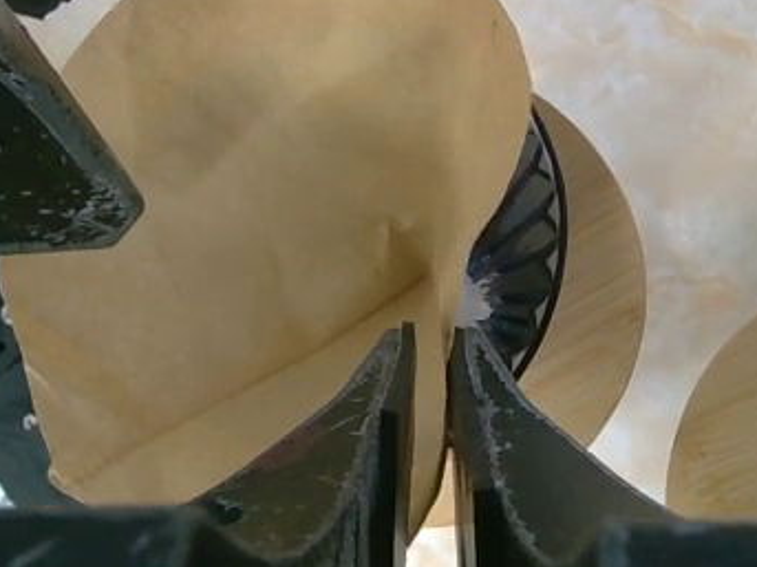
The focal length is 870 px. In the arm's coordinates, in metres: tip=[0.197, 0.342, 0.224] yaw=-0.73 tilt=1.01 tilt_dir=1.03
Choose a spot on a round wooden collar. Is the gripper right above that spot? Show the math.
Round wooden collar: pixel (610, 314)
Where the gripper would land: (586, 336)
Gap right in the picture: about 0.024 m
Gap up in the picture: about 0.006 m
Picture right, in the arm's axes = (cos(yaw), sin(yaw)) = (cos(-0.73), sin(-0.73)) = (0.745, -0.667)
Picture up, in the arm's axes = (-sin(yaw), cos(yaw)) = (0.667, 0.745)
Move = gap right * picture right + gap up * picture up = 0.024 * (0.745, -0.667) + 0.006 * (0.667, 0.745) = (0.022, -0.012) m
New position = tip + move = (0.197, 0.342) + (0.022, -0.012) = (0.219, 0.330) m
Length of the move = sqrt(0.022^2 + (-0.012)^2) = 0.025 m
Lined up (within 0.02 m)? 0.025 >= 0.02, so no
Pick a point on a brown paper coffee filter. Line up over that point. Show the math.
Brown paper coffee filter: pixel (281, 157)
Where the gripper would land: (586, 336)
Gap right in the picture: about -0.038 m
Gap up in the picture: about 0.037 m
Picture right, in the arm's axes = (cos(yaw), sin(yaw)) = (cos(-0.73), sin(-0.73)) = (0.745, -0.667)
Picture up, in the arm's axes = (-sin(yaw), cos(yaw)) = (0.667, 0.745)
Move = gap right * picture right + gap up * picture up = -0.038 * (0.745, -0.667) + 0.037 * (0.667, 0.745) = (-0.004, 0.053) m
New position = tip + move = (0.197, 0.342) + (-0.004, 0.053) = (0.193, 0.395) m
Length of the move = sqrt((-0.004)^2 + 0.053^2) = 0.053 m
Lined up before the move (within 0.02 m)? 0.053 >= 0.02, so no
